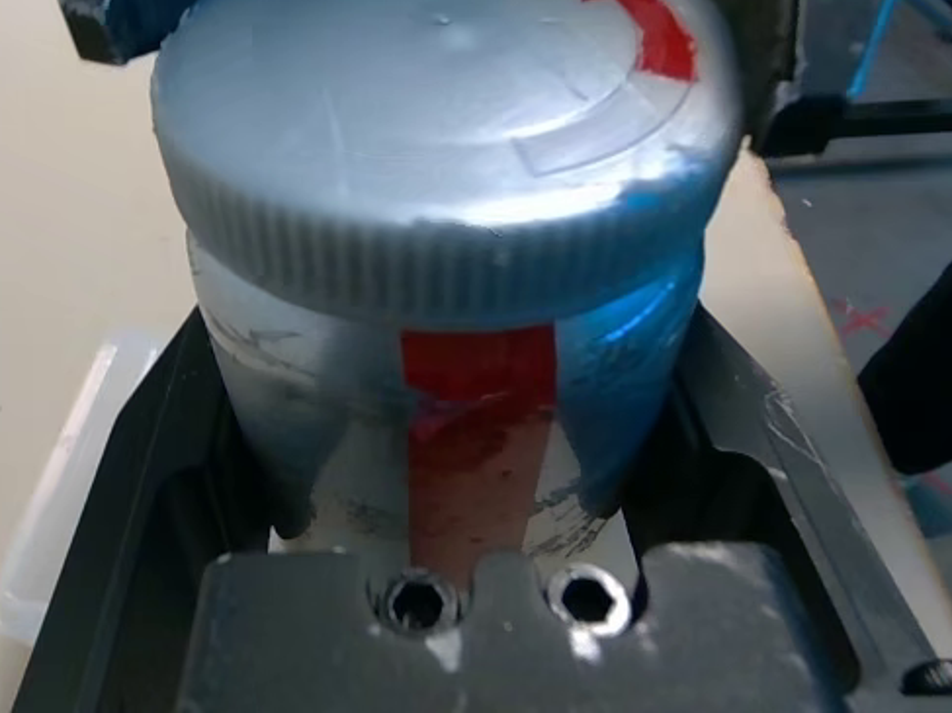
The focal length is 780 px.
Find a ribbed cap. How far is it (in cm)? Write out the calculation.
Location: (436, 122)
Edge pixels: (155, 121), (737, 121)
Span in pixels = 737 - 155 = 582 px
Physical span ~ 5.0 cm
Depth = focal length * physical span / span in pixels = 780 * 5.0 / 582 = 6.7 cm
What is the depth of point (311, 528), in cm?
9.0
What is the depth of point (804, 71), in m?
0.063
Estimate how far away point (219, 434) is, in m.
0.084
